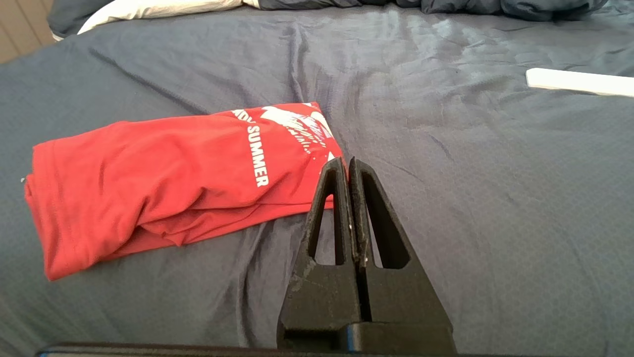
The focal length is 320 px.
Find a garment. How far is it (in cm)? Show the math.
Location: (163, 174)
Endpoints: (32, 215), (332, 135)
Apparent span = sqrt((332 - 32)**2 + (215 - 135)**2) = 310 px
True span ~ 29.4 cm
Distance = focal length * true span / apparent span = 320 * 29.4 / 310 = 30.3 cm
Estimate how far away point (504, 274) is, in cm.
26.0
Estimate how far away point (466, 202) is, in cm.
29.5
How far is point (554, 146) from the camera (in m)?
0.359
